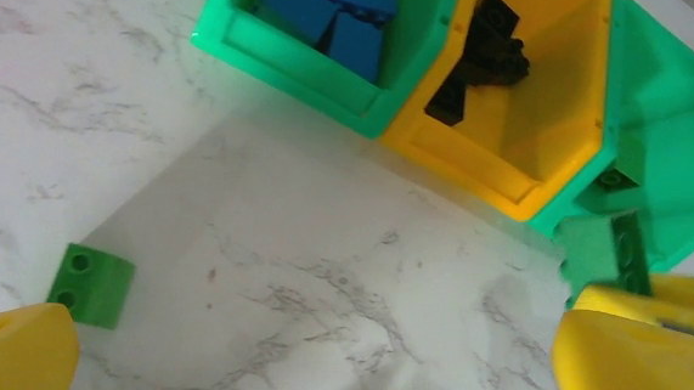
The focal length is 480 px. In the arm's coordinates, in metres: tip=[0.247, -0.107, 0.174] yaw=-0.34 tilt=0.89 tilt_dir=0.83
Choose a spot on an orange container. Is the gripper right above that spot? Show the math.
Orange container: at (525, 136)
Spot straight below the gripper: (171, 323)
Offset right in the picture ≈ 0.230 m
Offset up in the picture ≈ 0.133 m
Picture right, in the arm's axes = (cos(yaw), sin(yaw)) = (cos(-0.34), sin(-0.34)) = (0.943, -0.333)
Picture up, in the arm's axes = (-sin(yaw), cos(yaw)) = (0.333, 0.943)
Move = offset right · picture right + offset up · picture up = 0.230 · (0.943, -0.333) + 0.133 · (0.333, 0.943) = (0.261, 0.049) m
New position = tip + move = (0.247, -0.107) + (0.261, 0.049) = (0.508, -0.058) m
Distance to move = √(0.261² + 0.049²) = 0.266 m
Lined up (within 0.02 m)? 0.266 ≥ 0.02, so no
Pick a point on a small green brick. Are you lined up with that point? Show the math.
Small green brick: at (94, 280)
Spot straight below the gripper: (171, 323)
Offset right in the picture ≈ -0.039 m
Offset up in the picture ≈ 0.018 m
Picture right, in the arm's axes = (cos(yaw), sin(yaw)) = (cos(-0.34), sin(-0.34)) = (0.943, -0.333)
Picture up, in the arm's axes = (-sin(yaw), cos(yaw)) = (0.333, 0.943)
Move = offset right · picture right + offset up · picture up = -0.039 · (0.943, -0.333) + 0.018 · (0.333, 0.943) = (-0.031, 0.030) m
New position = tip + move = (0.247, -0.107) + (-0.031, 0.030) = (0.216, -0.077) m
Distance to move = √((-0.031)² + 0.030²) = 0.043 m
Lined up (within 0.02 m)? 0.043 ≥ 0.02, so no
